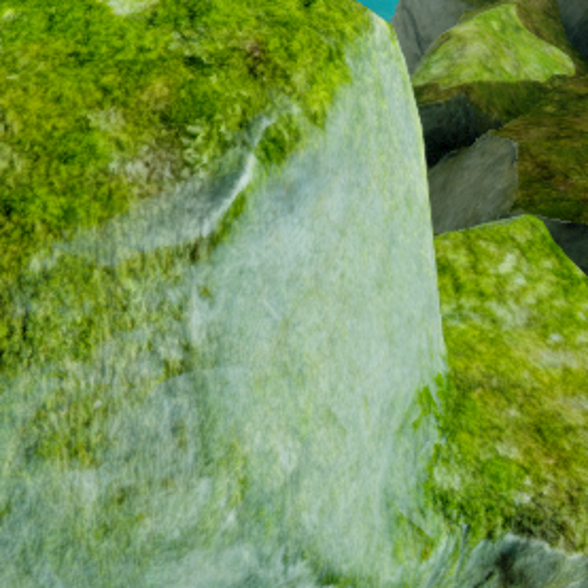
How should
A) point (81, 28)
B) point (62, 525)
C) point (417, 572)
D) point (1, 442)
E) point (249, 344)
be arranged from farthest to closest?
point (417, 572) → point (81, 28) → point (249, 344) → point (62, 525) → point (1, 442)

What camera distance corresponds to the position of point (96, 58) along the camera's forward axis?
1.72m

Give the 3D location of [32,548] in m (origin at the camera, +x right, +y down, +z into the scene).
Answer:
(-0.60, 0.59, 1.50)

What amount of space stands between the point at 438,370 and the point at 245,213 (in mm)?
1686

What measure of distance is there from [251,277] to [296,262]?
0.18 meters

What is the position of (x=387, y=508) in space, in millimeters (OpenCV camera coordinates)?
(301, 738, 2465)

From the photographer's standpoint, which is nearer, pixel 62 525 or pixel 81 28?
pixel 62 525

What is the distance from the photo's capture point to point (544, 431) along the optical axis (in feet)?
10.0

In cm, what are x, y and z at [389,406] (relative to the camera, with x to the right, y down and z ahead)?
(31, 38, 245)

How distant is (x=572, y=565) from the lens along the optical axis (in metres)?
2.82

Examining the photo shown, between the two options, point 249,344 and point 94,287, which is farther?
point 249,344

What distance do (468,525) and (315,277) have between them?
1.43 m

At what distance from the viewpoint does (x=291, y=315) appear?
1837 millimetres

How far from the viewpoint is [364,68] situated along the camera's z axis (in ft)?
6.73

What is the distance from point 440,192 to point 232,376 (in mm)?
12681

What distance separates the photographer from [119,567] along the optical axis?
1.62 m

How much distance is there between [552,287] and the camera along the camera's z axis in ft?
11.9

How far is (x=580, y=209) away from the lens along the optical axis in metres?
10.9

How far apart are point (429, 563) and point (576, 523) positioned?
0.59m

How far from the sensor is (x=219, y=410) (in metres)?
1.63

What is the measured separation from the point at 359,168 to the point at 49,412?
45.5 inches

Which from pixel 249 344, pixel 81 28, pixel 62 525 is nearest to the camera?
pixel 62 525

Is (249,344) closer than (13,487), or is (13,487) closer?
(13,487)
